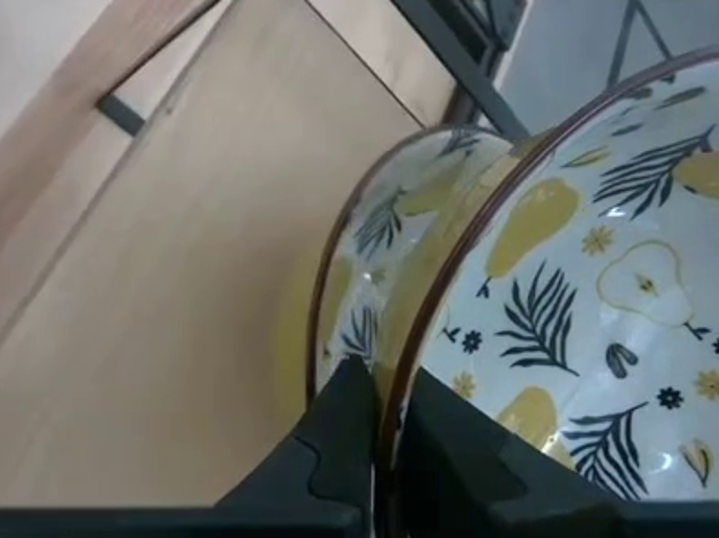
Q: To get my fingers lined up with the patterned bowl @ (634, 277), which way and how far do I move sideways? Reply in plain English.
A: Compared with the fingertips, the patterned bowl @ (634, 277) sits off to the side by 7 centimeters to the right.
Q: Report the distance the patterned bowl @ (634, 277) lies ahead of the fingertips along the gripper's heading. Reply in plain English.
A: The fingertips would come level with the patterned bowl @ (634, 277) after a forward move of 4 centimeters.
